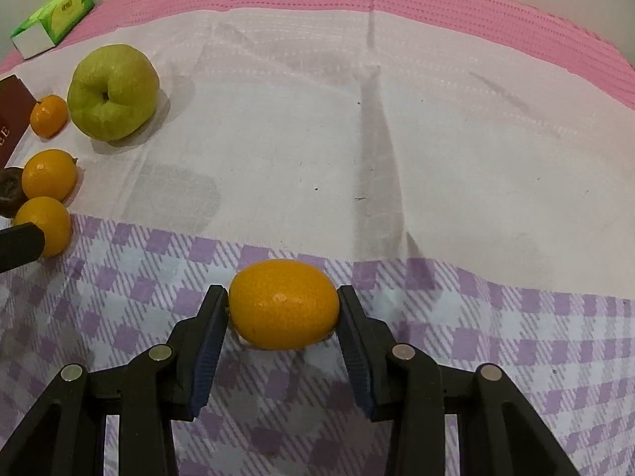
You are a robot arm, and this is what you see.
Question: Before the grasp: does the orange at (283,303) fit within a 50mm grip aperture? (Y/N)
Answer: Y.

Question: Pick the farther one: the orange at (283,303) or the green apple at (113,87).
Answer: The green apple.

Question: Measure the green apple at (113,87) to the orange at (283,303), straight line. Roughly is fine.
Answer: 153mm.

